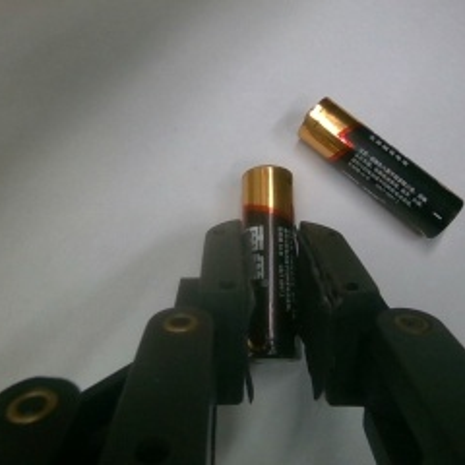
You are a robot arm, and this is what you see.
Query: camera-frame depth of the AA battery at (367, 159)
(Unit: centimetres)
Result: 11.8 centimetres
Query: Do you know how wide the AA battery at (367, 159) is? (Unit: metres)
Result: 0.014 metres
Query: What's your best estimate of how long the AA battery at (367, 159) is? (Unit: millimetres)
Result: 49 millimetres
